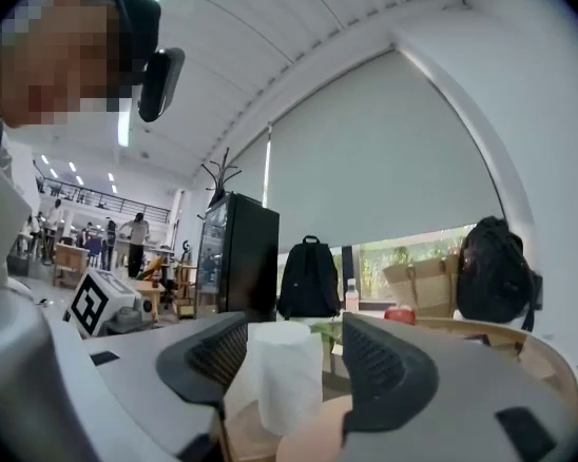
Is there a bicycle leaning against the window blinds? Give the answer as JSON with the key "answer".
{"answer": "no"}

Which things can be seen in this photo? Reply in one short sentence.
There are two black backpacks, a white cylindrical object, a tall dark cabinet, a bottle, a cardboard box and some people in the background.

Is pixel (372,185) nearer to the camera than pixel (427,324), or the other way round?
pixel (427,324)

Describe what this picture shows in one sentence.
A gripper's two dark jaws are on either side of a white cylindrical object at a table, in a large bright room with window blinds and people in the background.

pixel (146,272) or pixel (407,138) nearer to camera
pixel (407,138)

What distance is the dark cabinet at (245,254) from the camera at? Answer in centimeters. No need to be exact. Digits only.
89

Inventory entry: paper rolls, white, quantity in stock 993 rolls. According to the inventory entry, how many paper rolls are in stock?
993 rolls

